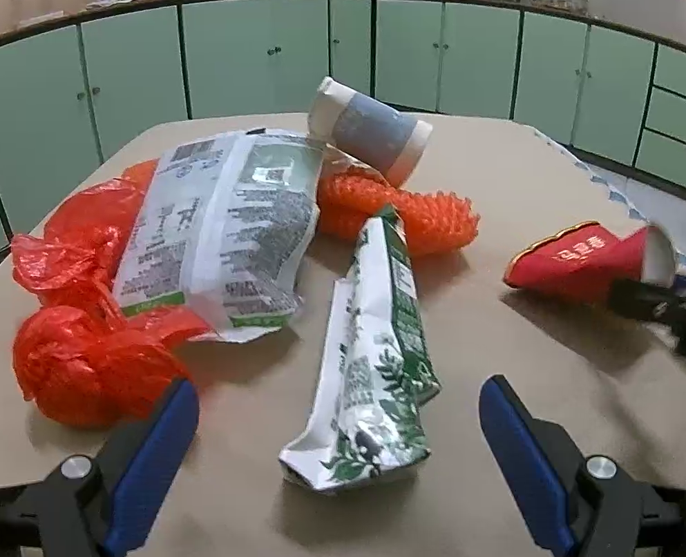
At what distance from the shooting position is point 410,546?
0.13 m

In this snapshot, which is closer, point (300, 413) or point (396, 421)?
point (396, 421)

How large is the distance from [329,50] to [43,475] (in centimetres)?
241.6

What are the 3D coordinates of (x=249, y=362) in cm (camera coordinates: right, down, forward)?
(-4.5, 4.1, 20.0)

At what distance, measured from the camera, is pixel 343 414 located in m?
0.13

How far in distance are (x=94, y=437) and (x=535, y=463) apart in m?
0.17

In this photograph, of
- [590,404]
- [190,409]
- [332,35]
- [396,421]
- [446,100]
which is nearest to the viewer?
[190,409]

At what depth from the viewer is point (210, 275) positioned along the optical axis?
184mm

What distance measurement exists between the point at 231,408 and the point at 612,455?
0.17 m

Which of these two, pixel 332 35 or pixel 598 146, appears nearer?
pixel 598 146

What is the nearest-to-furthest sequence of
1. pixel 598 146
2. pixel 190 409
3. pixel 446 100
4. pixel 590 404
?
pixel 190 409
pixel 590 404
pixel 598 146
pixel 446 100

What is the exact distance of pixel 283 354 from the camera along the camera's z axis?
20.4 cm

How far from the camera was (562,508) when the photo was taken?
0.07m

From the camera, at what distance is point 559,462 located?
7.7cm

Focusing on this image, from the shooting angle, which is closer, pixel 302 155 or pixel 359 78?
pixel 302 155

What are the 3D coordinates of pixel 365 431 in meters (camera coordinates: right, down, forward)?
(0.007, 0.048, 0.128)

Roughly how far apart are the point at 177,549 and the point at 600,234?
0.27 metres

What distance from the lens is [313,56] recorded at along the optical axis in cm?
205.2

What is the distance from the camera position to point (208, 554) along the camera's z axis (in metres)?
0.12

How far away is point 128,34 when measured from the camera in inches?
48.81

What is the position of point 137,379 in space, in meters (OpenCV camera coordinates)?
(-0.078, 0.039, 0.146)

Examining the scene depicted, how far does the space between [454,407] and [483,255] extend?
0.13m

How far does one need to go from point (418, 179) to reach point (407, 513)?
0.30 meters
